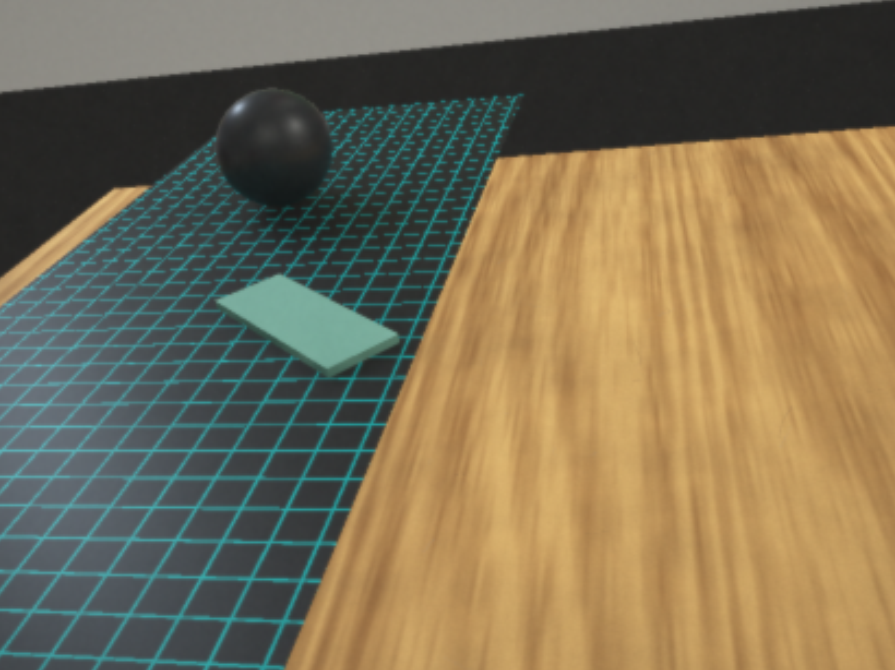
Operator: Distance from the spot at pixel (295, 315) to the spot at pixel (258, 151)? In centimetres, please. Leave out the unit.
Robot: 13.7
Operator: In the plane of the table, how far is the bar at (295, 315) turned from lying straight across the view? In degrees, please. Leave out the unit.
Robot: 51
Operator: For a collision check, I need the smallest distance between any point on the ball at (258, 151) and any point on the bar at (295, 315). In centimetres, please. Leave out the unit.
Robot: 8.4
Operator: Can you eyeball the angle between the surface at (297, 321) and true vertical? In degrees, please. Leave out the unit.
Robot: 90
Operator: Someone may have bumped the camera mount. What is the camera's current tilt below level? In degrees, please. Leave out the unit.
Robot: 28
